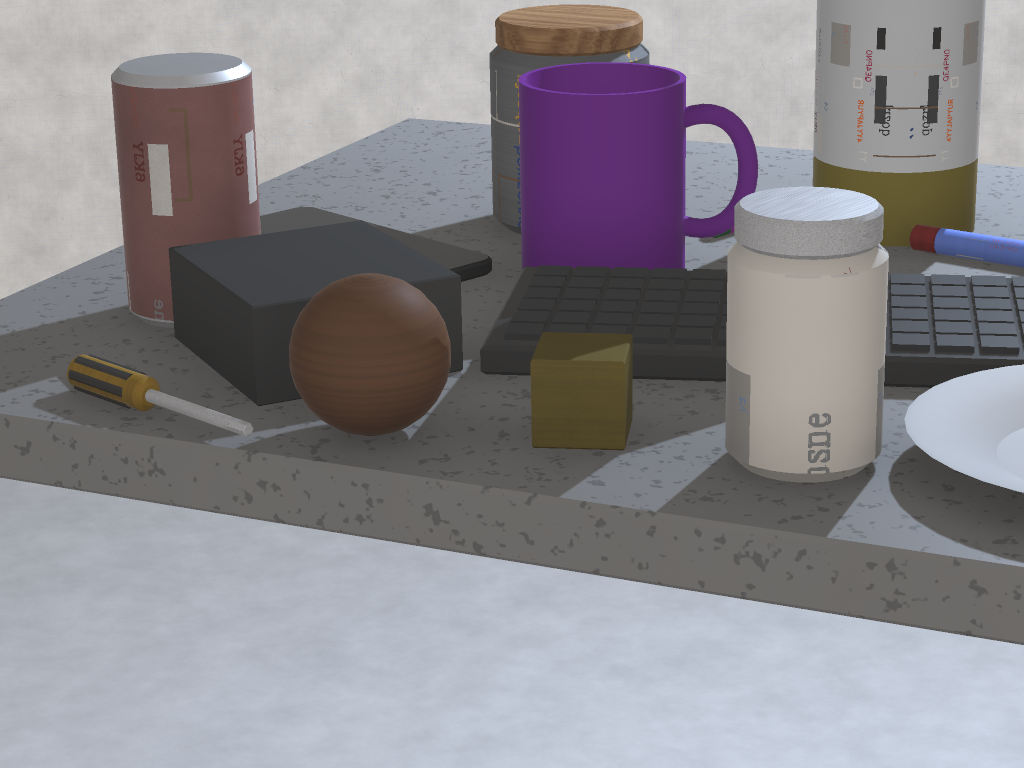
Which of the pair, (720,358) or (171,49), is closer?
(720,358)

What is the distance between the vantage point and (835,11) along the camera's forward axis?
117.6 cm

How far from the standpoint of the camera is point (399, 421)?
0.916 metres

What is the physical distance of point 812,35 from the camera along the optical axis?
362.6 cm

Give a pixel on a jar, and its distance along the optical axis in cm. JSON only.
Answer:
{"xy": [806, 333], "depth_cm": 85.1}

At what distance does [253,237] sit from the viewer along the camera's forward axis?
1.064 meters

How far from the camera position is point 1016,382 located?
3.092 feet

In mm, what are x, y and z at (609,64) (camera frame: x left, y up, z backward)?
(-50, 165, -1170)

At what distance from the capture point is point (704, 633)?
8.193 feet

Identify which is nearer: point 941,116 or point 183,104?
point 183,104

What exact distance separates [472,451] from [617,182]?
240 mm

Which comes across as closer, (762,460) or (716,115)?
(762,460)

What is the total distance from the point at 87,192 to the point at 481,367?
2724mm

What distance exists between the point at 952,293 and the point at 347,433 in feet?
0.995

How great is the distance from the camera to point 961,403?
0.921m

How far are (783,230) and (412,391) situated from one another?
0.545 ft

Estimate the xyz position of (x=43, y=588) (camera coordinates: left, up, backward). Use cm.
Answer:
(54.9, -24.0, -264.7)

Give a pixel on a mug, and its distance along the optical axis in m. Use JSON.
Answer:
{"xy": [615, 166], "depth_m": 1.105}

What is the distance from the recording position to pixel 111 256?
120.6cm
